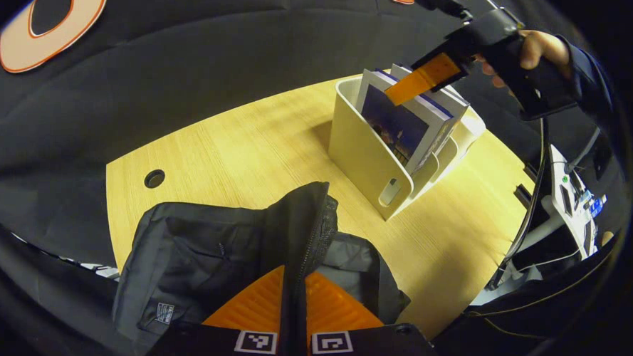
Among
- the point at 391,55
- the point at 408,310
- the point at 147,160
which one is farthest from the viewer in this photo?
the point at 391,55

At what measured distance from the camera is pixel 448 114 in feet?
0.86

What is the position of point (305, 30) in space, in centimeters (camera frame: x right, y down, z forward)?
(-1.4, -41.1, 44.9)

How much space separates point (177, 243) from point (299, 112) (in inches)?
18.24

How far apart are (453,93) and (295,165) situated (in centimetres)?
35.4

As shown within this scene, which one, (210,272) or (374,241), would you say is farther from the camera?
(374,241)

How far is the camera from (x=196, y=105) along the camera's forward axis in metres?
0.47

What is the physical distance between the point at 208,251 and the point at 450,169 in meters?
0.59

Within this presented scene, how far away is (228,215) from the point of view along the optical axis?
0.36 metres

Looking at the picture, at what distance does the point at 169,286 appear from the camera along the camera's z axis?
10.12 inches

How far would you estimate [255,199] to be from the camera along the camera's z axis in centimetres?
42.2

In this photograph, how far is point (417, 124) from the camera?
0.30 m

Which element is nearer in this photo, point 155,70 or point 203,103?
point 155,70

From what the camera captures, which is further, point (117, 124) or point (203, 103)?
point (203, 103)

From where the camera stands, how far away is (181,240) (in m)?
0.31

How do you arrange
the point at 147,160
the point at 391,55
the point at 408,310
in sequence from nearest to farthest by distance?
the point at 408,310 → the point at 147,160 → the point at 391,55

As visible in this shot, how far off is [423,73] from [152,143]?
60.7 centimetres

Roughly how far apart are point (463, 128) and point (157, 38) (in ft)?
2.15

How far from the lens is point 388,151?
13.25 inches

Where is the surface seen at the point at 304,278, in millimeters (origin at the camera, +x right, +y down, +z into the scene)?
(-6, 67, 121)

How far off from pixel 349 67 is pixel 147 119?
0.62 metres

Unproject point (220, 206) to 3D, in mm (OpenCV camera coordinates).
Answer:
(-183, 62, 404)

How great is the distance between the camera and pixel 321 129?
558 millimetres
